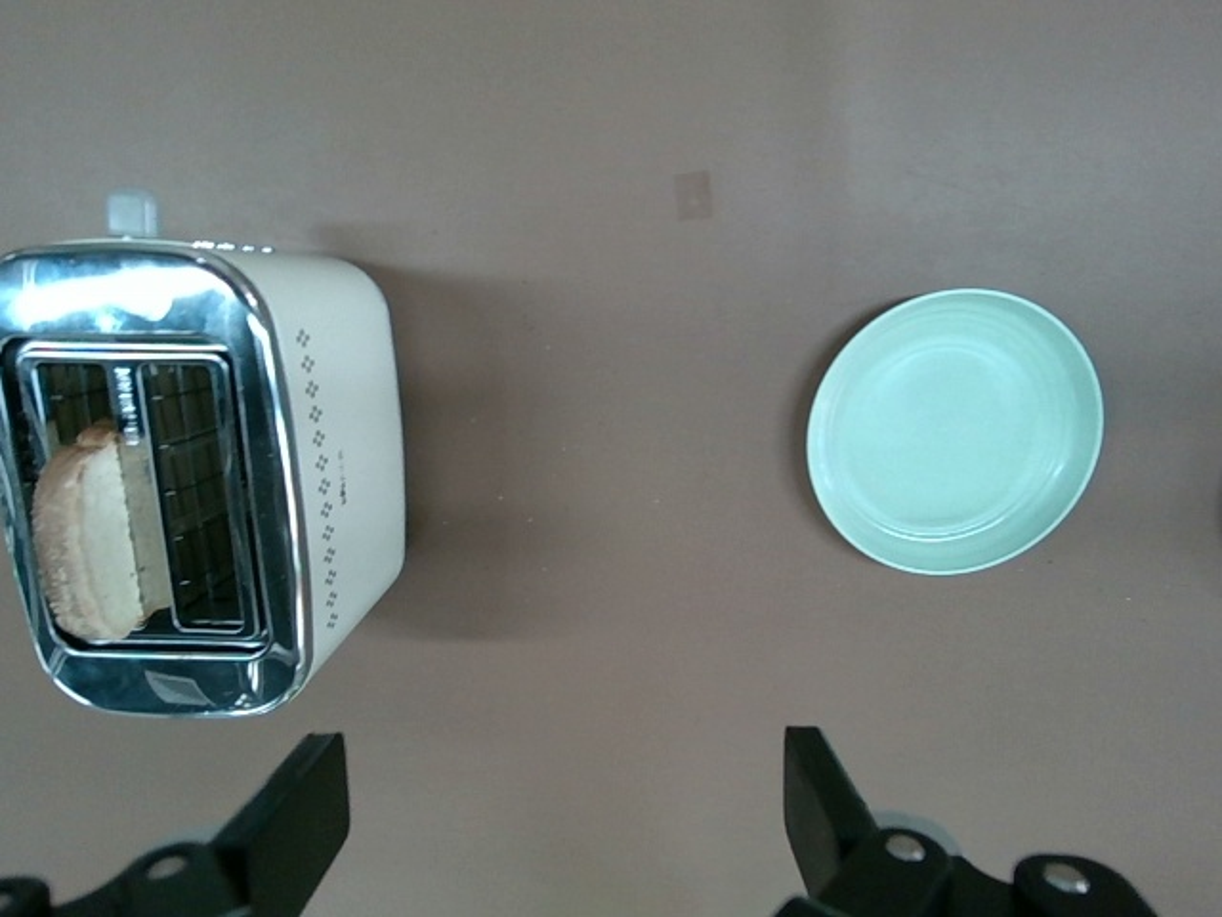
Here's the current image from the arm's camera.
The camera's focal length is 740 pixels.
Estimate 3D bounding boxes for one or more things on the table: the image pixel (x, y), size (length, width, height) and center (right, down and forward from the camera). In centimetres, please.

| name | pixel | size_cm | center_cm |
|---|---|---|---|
| mint green plate | [955, 430] | [19.5, 19.4, 1.7] | [23.6, -1.6, 51.4] |

